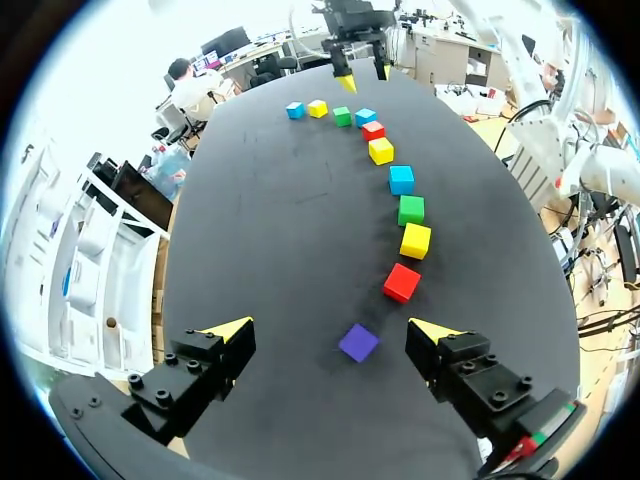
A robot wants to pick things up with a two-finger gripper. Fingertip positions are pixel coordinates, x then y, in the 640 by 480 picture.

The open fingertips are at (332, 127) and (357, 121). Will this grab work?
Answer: No

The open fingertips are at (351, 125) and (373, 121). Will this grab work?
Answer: No

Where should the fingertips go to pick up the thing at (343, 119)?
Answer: [[330, 123], [354, 117]]

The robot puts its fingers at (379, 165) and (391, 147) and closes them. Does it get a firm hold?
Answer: Yes

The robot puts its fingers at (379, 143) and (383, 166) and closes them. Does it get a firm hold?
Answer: Yes

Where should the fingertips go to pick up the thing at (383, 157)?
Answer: [[356, 151], [406, 160]]

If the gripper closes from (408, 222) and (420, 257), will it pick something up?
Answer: No

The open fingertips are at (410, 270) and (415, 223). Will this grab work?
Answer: No

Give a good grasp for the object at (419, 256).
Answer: [[394, 239], [433, 251]]

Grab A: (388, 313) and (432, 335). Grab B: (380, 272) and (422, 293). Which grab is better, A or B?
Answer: B

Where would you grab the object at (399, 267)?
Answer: [[380, 275], [419, 296]]

